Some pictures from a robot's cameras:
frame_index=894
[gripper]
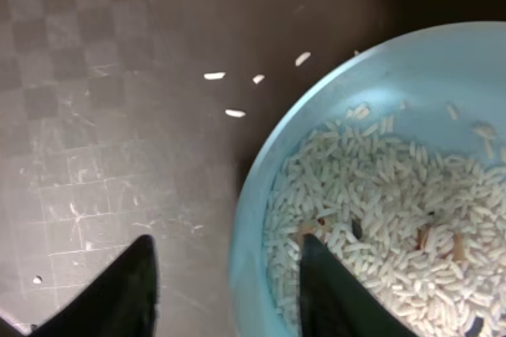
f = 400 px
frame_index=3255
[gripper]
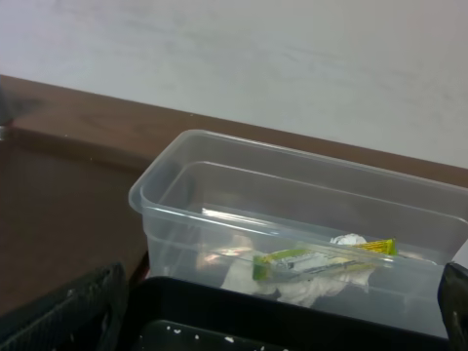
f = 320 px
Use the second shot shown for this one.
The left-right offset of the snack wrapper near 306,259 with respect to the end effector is 2.0 cm right.
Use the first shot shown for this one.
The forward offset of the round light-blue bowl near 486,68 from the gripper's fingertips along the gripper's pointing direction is 3.3 cm.
